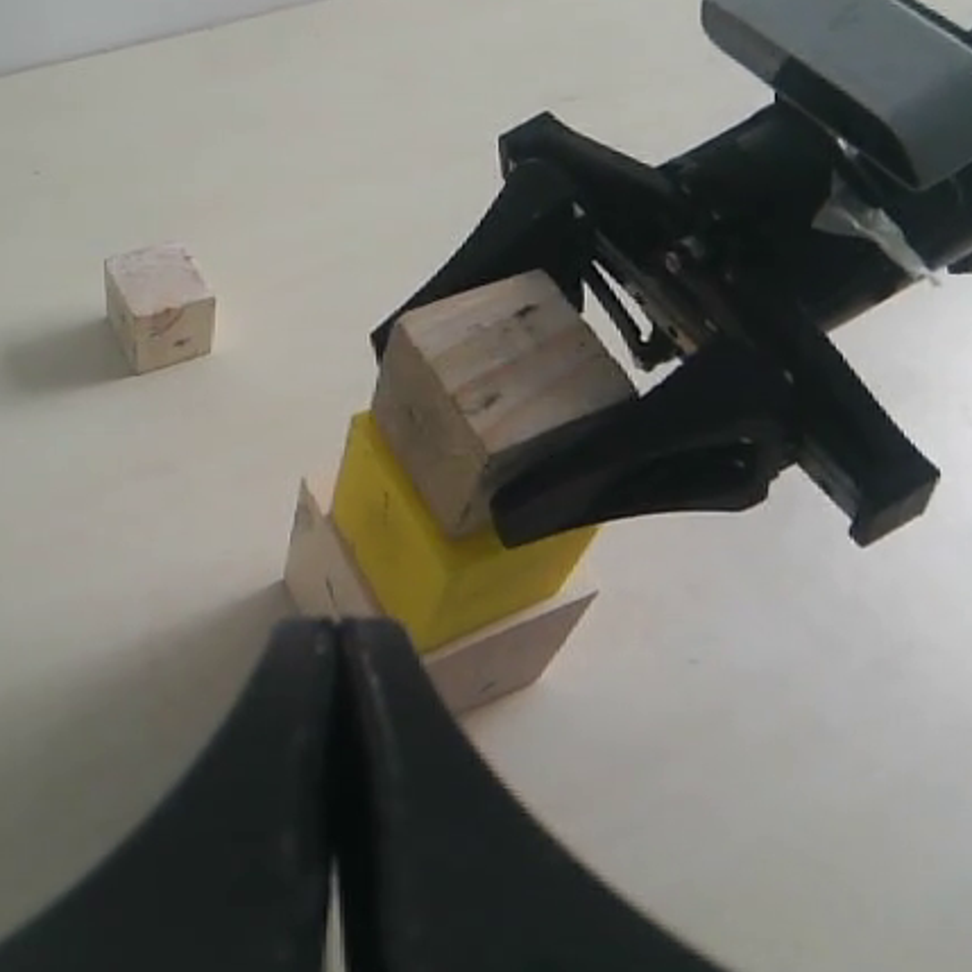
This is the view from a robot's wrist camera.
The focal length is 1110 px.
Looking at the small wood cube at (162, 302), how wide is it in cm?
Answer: 4.8 centimeters
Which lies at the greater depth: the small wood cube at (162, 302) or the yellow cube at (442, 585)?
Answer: the small wood cube
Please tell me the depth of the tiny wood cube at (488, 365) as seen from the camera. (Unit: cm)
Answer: 29.6 centimeters
